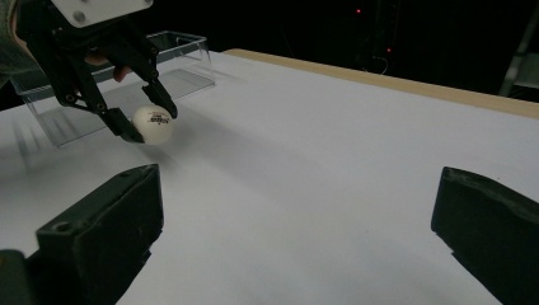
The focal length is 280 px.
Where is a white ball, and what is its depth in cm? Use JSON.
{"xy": [151, 121], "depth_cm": 26.2}
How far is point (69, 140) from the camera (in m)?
0.373
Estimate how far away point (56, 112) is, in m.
0.459
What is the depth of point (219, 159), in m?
0.299
